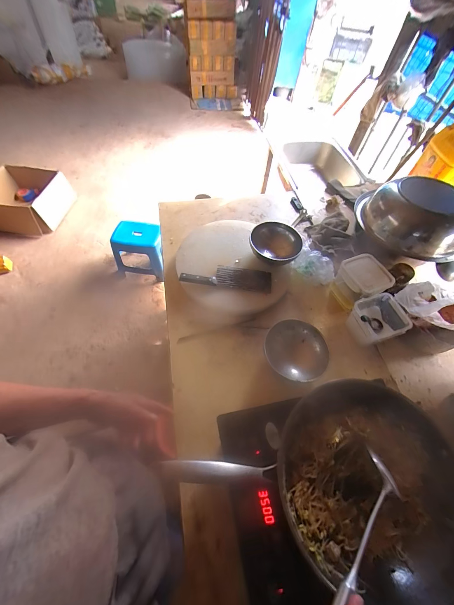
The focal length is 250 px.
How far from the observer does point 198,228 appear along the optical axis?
0.95 meters

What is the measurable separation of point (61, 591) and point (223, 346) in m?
0.53

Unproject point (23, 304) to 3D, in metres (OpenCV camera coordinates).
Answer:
(-1.372, 0.015, 1.675)

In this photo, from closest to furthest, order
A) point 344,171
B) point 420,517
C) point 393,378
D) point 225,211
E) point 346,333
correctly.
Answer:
point 420,517, point 393,378, point 346,333, point 225,211, point 344,171

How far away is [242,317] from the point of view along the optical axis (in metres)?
0.76

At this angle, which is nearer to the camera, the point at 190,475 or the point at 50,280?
the point at 190,475

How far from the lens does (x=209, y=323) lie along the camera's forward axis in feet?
2.46

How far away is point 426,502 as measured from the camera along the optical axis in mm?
454

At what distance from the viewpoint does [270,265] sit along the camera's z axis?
79.0 cm

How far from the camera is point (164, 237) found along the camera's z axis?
951mm

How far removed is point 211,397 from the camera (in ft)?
2.12

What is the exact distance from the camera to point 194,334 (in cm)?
73.6

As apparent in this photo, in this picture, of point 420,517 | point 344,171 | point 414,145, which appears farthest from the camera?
point 344,171

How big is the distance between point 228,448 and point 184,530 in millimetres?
193

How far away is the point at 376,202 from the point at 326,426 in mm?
760

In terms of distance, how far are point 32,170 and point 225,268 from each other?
7.849 feet

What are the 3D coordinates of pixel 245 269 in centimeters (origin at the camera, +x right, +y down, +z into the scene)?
(6.0, -10.9, 81.5)

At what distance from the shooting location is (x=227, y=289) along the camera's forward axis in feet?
2.56

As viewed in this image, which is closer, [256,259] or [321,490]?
[321,490]

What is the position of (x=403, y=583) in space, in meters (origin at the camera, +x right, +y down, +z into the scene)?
(0.275, 0.440, 0.389)

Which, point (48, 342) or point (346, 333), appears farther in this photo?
point (48, 342)

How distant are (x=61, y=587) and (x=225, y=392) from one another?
457 millimetres

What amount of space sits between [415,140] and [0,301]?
258.1cm
